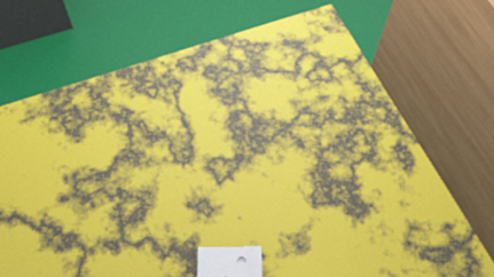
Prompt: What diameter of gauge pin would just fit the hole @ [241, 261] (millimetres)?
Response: 14

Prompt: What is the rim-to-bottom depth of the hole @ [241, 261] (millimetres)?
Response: 4

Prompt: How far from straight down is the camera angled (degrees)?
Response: 30

